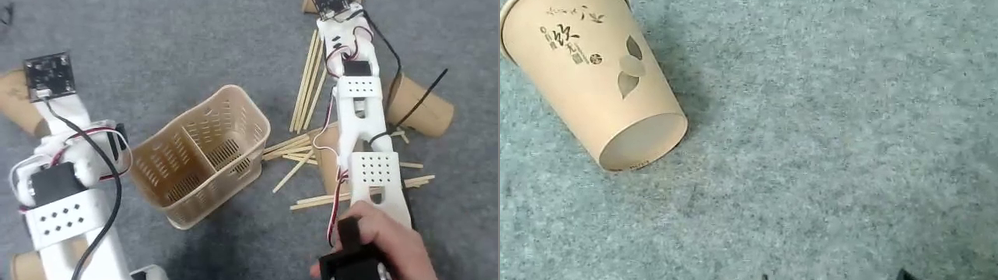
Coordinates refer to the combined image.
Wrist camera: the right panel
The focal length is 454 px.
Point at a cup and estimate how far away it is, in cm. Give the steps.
Location: (591, 67)
Opposite edges: (552, 105), (640, 31)
Size in pixels = sqrt((640 - 552)^2 + (105 - 31)^2) = 115 px
True size ≈ 6.1 cm
Distance = focal length * true size / size in pixels = 454 * 6.1 / 115 = 24.1 cm
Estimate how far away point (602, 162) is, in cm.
24.7
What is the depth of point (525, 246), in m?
0.252
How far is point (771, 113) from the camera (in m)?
0.266
